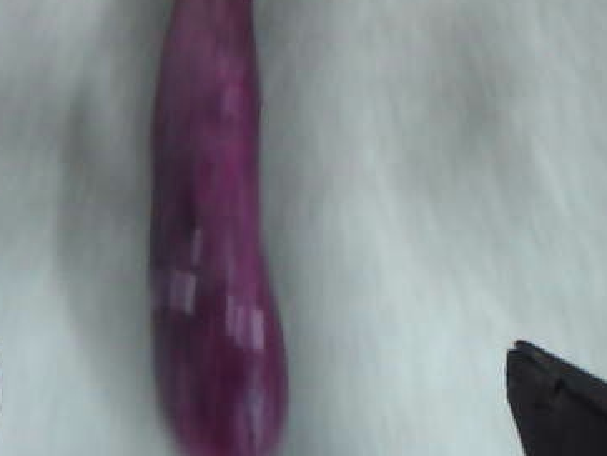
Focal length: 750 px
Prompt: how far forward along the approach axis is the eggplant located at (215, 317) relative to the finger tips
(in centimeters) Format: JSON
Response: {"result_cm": 6.8}

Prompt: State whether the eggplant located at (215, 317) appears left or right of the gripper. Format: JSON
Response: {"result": "left"}

